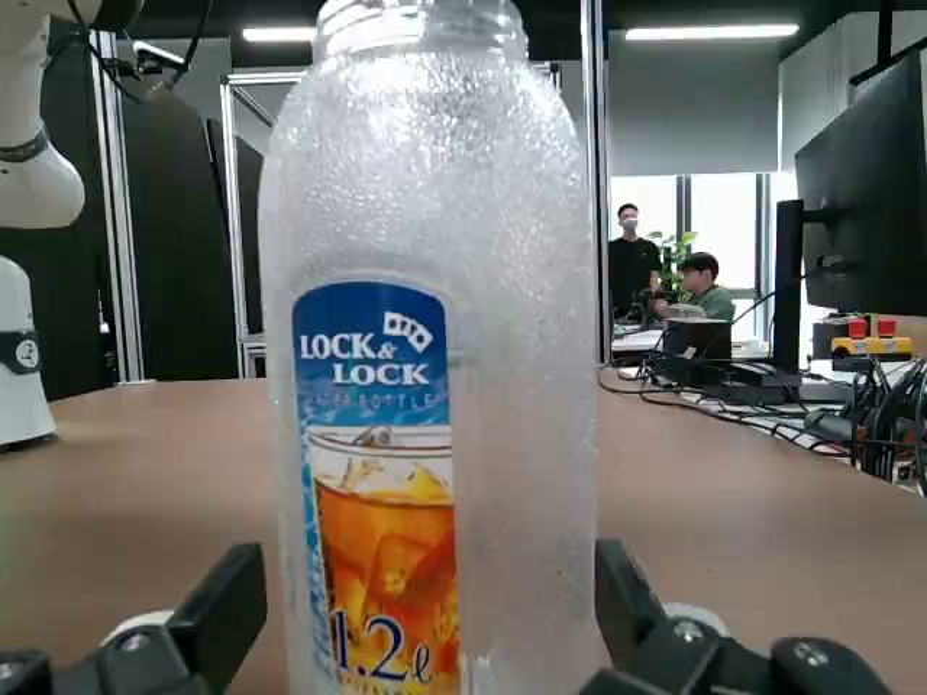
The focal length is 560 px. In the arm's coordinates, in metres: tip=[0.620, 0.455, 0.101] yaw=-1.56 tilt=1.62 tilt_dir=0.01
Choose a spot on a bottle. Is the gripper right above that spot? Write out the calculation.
Bottle: at (426, 239)
Spot straight below the gripper: below the image
Offset right in the image ≈ 0.003 m
Offset up in the image ≈ -0.035 m (as if seen from straight overhead; perspective puts the point's pixel above the landing spot)
Image right, in the arm's axes = (cos(yaw), sin(yaw)) = (cos(-1.56), sin(-1.56)) = (0.011, -1.000)
Image up, in the arm's axes = (-sin(yaw), cos(yaw)) = (1.000, 0.011)
Move = offset right * image right + offset up * image up = 0.003 * (0.011, -1.000) + (-0.035) * (1.000, 0.011) = (-0.035, -0.003) m
Goal = tip + move = (0.620, 0.455) + (-0.035, -0.003) = (0.585, 0.452) m
Distance to move = sqrt((-0.035)^2 + (-0.003)^2) = 0.035 m
Lined up (within 0.02 m)? 0.035 >= 0.02, so no
